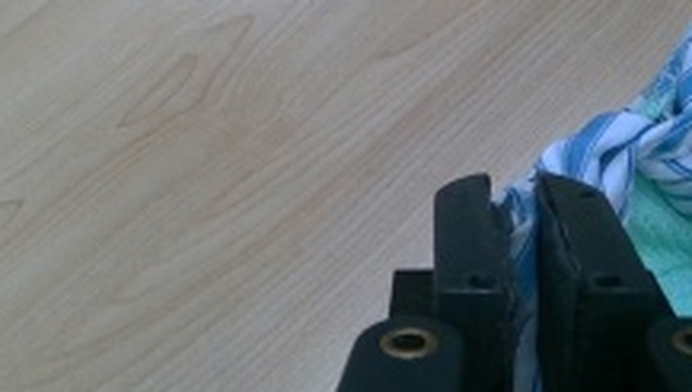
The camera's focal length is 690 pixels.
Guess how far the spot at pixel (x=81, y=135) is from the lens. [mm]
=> Somewhere near 244 millimetres.
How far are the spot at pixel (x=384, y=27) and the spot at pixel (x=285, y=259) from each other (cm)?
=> About 9.4 centimetres apart.
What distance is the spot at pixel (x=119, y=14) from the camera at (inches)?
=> Somewhere near 10.5 inches.
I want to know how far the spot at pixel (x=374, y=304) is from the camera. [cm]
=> Estimated at 20.5 centimetres.
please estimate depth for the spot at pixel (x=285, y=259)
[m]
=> Looks like 0.215 metres.
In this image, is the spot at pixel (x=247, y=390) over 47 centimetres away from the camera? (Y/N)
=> N
